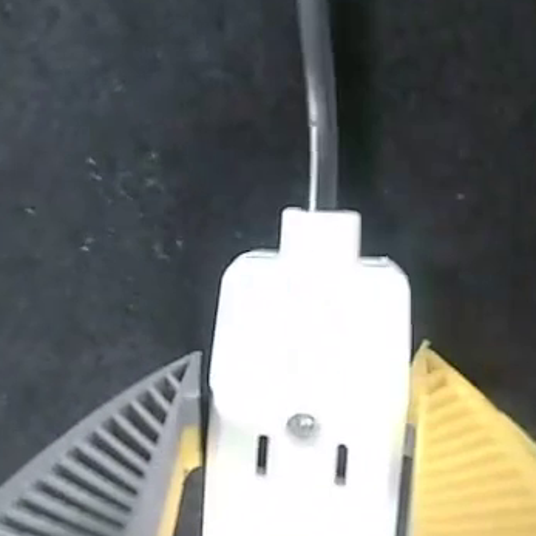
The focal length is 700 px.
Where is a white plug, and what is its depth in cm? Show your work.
Pixel: (309, 376)
Edge pixels: (211, 386), (406, 403)
Size in the image = sqrt((406 - 211)^2 + (403 - 386)^2) = 196 px
True size ≈ 3.0 cm
Distance = focal length * true size / size in the image = 700 * 3.0 / 196 = 10.7 cm
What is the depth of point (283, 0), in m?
0.104
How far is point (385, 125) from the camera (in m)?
0.106
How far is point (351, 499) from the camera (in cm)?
10.7
